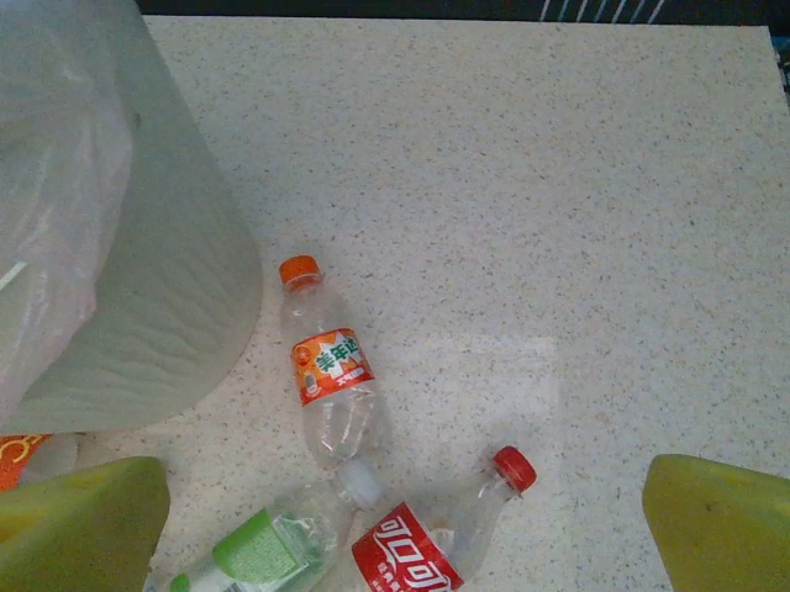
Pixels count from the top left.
[request] To narrow the gap between the green-label bottle located at column 266, row 543 and the red-label bottle located at column 425, row 537 by nudging only the red-label bottle located at column 425, row 537, which side of the red-label bottle located at column 425, row 537 do you touch, right or left, in the camera's view?
[reply] right
[request] Horizontally speaking, is the red-label bottle located at column 425, row 537 between the green-label bottle located at column 266, row 543 and the right edge of the image?
[reply] yes
